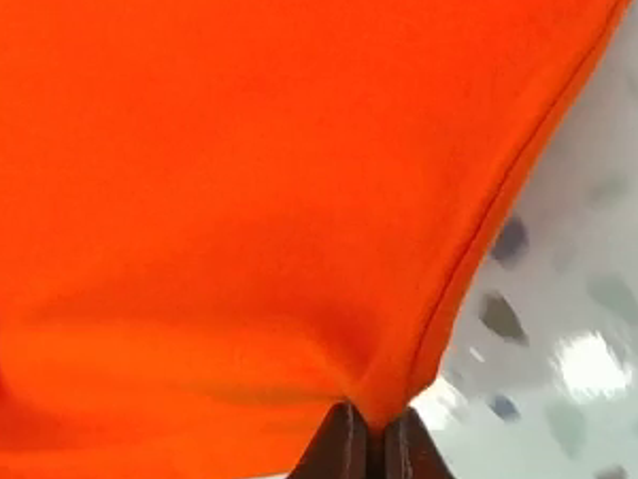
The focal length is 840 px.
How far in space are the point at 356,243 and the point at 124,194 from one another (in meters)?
0.087

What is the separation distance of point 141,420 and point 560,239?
5.90 inches

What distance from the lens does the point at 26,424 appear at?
29.4cm

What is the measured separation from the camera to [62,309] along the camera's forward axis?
0.307m

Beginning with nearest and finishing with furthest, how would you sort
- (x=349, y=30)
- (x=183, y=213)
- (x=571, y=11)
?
1. (x=571, y=11)
2. (x=349, y=30)
3. (x=183, y=213)

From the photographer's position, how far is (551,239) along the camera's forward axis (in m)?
0.260

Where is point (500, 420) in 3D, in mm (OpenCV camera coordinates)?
(61, 61, 275)

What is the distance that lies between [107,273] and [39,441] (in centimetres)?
6.3

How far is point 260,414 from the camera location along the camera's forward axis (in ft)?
0.869

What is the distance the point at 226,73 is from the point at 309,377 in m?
0.104

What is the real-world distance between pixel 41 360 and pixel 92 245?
0.146ft

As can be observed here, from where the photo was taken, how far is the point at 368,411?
13.8 centimetres

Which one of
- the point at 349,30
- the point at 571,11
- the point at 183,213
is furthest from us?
the point at 183,213

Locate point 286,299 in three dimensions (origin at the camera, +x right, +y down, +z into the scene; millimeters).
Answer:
(-11, 20, 276)

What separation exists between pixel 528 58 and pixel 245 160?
0.097 meters

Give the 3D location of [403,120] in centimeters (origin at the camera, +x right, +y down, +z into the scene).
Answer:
(2.7, -3.7, 26.5)

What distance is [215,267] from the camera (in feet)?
0.946

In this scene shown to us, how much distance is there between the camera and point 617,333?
0.840 feet

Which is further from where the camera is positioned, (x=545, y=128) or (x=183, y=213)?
(x=183, y=213)

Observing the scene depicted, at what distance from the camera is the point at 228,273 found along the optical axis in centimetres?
28.6

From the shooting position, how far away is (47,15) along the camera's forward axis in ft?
0.998

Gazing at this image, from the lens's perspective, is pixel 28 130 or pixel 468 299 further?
pixel 28 130

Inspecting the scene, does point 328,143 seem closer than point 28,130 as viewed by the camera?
Yes
